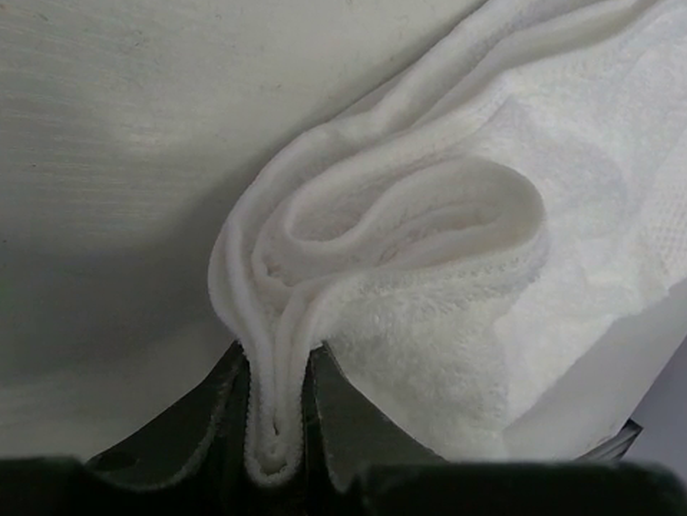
The depth of the surface at x=452, y=251 is 6.1 inches.
From where the picture was taken, the surface at x=597, y=314 is about 10.8 inches away.
The nearer to the camera, of the surface at x=182, y=238 and the surface at x=564, y=121, is the surface at x=182, y=238.
